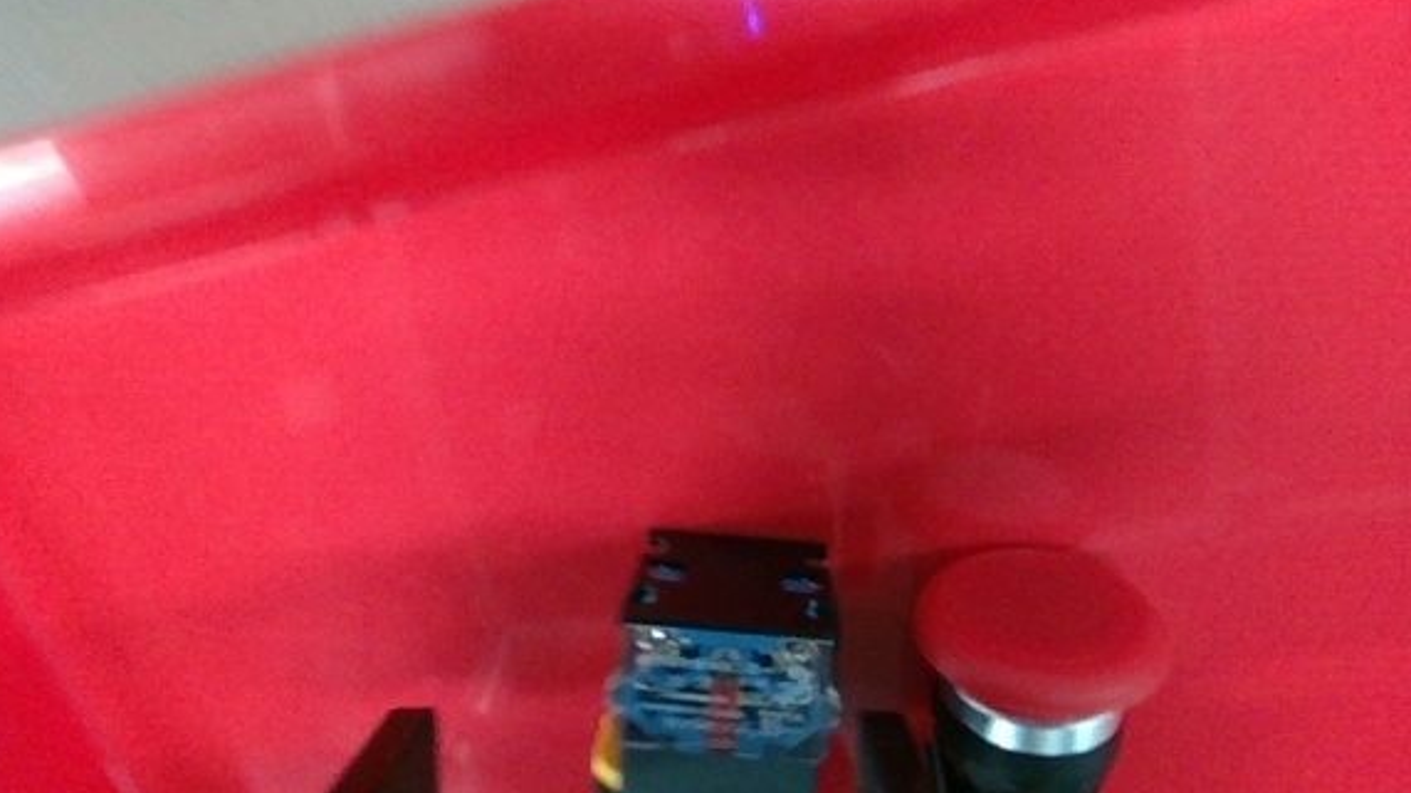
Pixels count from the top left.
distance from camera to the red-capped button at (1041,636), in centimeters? 15.5 centimeters
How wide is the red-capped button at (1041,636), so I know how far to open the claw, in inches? 1.6 inches
